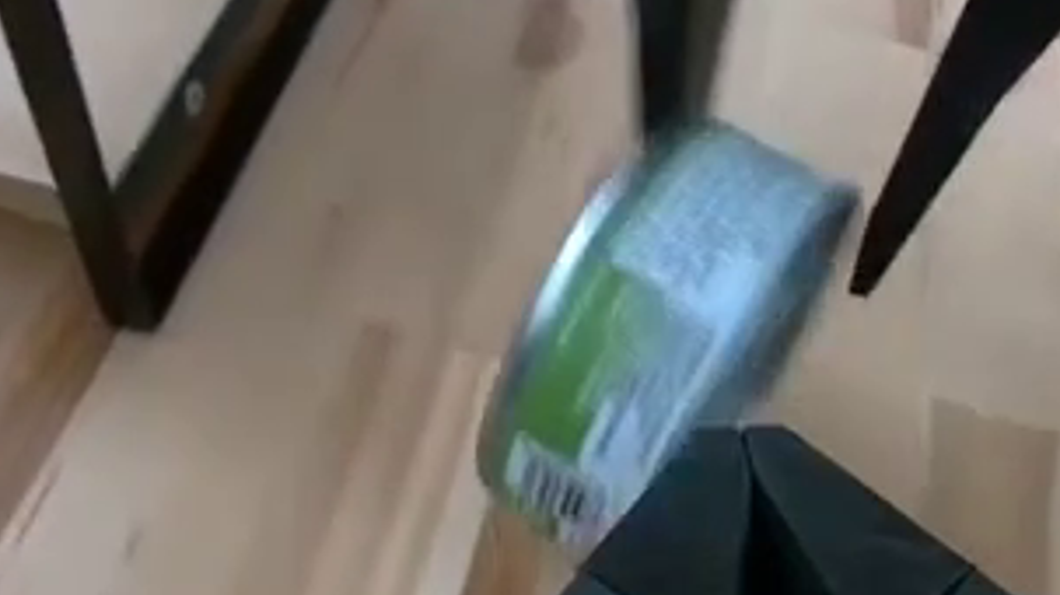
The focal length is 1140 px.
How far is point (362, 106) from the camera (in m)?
0.29
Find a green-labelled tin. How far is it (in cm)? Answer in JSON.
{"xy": [690, 271], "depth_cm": 17.4}
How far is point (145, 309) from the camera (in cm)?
23.9
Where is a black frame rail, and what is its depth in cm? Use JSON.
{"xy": [138, 208], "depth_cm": 22.3}
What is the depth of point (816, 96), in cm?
32.3
